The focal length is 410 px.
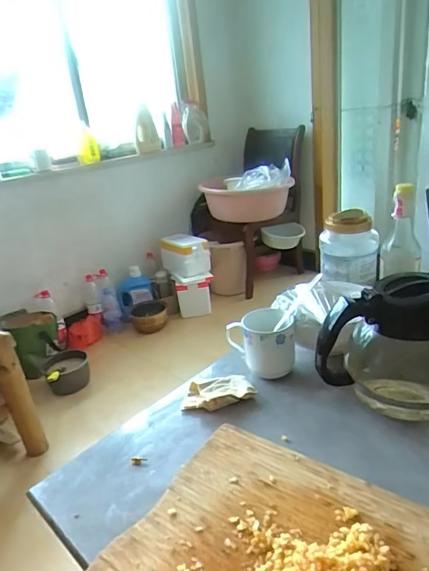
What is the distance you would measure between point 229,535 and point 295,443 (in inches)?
6.37

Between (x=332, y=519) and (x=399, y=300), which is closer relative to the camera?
(x=332, y=519)

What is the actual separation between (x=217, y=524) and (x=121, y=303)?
175.9 centimetres

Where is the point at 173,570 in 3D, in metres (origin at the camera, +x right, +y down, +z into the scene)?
(-0.036, 0.255, 0.369)

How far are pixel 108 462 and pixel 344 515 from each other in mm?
290

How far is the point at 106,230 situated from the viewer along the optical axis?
1987 millimetres

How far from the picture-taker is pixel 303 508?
0.41m

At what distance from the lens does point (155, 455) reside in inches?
20.85

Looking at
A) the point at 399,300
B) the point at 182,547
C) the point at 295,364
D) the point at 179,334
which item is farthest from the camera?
the point at 179,334

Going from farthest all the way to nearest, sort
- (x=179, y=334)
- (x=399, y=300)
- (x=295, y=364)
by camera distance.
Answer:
(x=179, y=334) → (x=295, y=364) → (x=399, y=300)

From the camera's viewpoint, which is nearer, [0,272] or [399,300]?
[399,300]

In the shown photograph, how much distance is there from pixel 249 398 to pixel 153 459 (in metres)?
0.16

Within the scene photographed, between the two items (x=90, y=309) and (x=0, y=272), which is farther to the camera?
(x=90, y=309)

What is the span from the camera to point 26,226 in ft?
5.84

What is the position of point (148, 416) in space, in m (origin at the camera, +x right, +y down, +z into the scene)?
(-0.096, 0.190, 0.596)

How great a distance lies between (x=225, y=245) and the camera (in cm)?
219.3

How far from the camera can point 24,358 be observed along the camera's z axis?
1.72 m

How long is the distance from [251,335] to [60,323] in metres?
1.50

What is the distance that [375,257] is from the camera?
30.69 inches

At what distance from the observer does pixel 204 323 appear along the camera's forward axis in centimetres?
212.7

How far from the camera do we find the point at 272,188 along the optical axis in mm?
2030

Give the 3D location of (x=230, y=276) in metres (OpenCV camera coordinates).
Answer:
(0.088, -0.052, 2.276)

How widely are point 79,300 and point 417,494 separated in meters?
1.81
